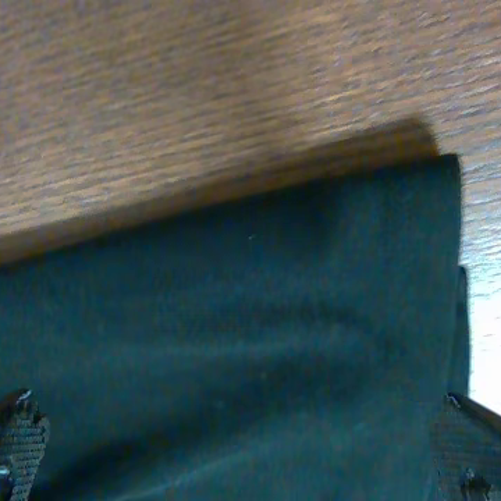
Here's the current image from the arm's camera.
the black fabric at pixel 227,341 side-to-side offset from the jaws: 0.3 cm left.
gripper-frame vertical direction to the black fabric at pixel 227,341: Down.
